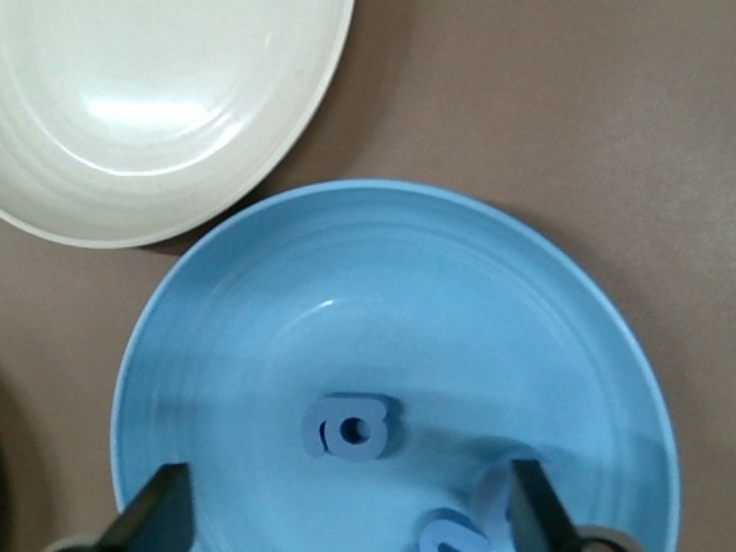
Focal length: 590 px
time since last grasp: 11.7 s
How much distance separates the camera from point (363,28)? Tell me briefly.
Looks like 21.9 cm.
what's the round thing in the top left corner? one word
plate
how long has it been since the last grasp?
11.7 seconds
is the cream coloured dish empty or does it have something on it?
the part of it in view is empty.
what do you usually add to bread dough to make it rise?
yeast
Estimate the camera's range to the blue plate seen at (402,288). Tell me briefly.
21.5 cm.
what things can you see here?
two plates, some blue letter-like pieces, gripper fingers
